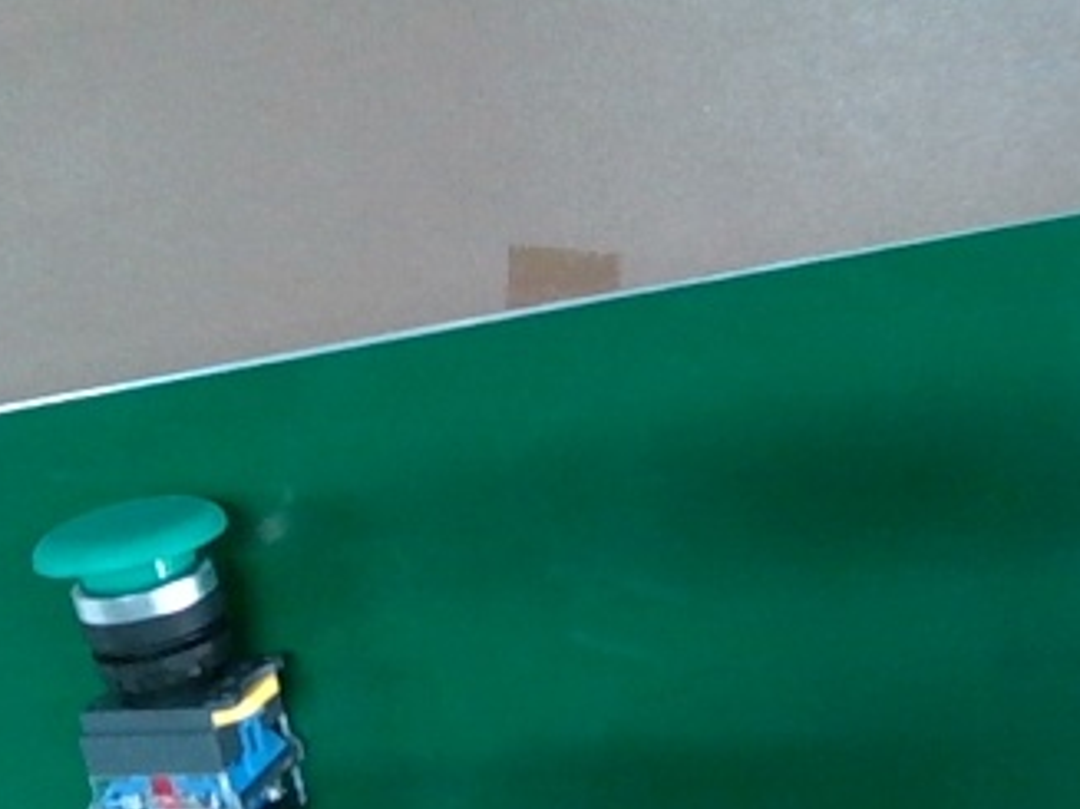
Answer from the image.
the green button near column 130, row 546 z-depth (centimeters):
26
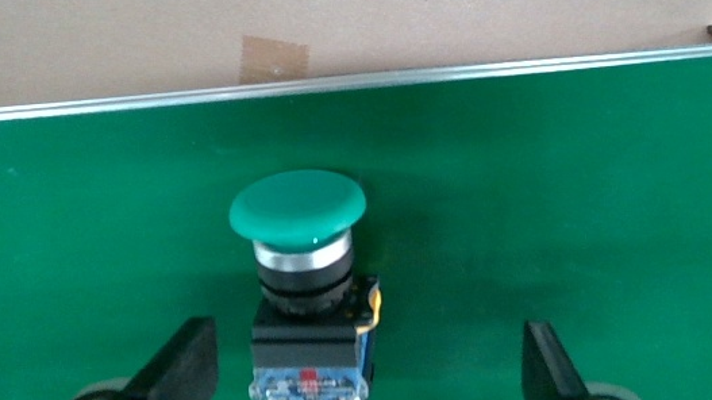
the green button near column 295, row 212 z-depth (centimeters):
15
